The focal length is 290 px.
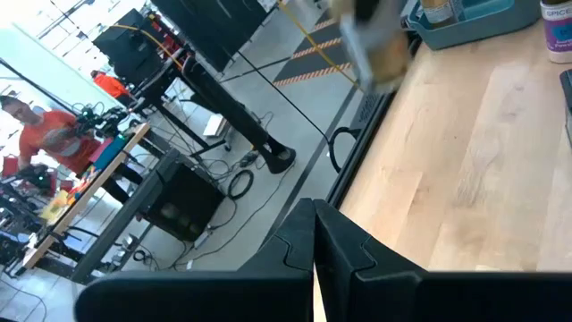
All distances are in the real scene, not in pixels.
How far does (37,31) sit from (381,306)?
4246 millimetres

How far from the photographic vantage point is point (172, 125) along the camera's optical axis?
3.133 meters

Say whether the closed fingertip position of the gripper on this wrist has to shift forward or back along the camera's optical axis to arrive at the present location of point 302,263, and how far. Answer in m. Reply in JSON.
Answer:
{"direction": "back", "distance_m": 0.049}

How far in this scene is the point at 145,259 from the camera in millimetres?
2689

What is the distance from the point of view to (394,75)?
0.294m

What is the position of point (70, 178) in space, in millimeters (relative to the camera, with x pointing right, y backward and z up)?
(-1851, -2434, -124)

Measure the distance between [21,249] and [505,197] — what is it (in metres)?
2.992

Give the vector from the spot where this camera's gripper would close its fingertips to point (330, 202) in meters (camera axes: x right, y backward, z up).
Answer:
(0.058, -0.358, -0.043)

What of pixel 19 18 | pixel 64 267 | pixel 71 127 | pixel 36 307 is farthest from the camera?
pixel 36 307

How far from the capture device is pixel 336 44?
299.3cm

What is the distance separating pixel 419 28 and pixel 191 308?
626 mm

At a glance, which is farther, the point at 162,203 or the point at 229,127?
the point at 229,127

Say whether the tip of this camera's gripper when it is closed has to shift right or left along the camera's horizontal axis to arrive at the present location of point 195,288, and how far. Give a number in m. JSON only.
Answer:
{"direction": "left", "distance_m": 0.021}

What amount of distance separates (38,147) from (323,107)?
2.461m

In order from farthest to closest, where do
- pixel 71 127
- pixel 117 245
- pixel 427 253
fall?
pixel 117 245, pixel 71 127, pixel 427 253

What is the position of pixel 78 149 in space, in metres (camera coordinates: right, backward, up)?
(-1.834, -2.505, 0.122)

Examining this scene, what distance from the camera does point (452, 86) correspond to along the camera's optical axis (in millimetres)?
484

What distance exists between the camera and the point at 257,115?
314.3 centimetres

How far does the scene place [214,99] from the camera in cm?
186.5

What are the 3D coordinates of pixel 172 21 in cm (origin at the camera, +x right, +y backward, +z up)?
(-186.7, -465.7, 229.7)

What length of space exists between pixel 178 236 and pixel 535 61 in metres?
2.359

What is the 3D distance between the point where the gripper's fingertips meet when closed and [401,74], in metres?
0.243

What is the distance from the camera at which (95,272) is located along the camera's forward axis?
7.703 ft

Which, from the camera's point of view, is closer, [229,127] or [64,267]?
[64,267]

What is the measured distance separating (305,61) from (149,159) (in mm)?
1922

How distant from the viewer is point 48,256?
6.691 ft
